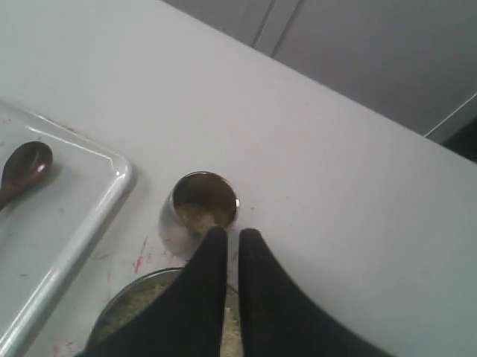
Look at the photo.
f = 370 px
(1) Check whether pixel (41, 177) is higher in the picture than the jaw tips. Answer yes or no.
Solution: Yes
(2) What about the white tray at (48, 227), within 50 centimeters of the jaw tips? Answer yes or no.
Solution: Yes
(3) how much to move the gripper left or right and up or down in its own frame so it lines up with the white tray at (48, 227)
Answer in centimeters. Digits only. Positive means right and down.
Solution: (-17.7, 10.9)
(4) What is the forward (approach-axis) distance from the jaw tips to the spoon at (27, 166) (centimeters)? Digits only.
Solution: 23.9
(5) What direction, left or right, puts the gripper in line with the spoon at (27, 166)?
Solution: left
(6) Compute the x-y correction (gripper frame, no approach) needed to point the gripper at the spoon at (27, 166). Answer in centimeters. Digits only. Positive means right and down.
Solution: (-20.2, 5.8)
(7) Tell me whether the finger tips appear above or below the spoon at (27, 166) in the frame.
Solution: Below
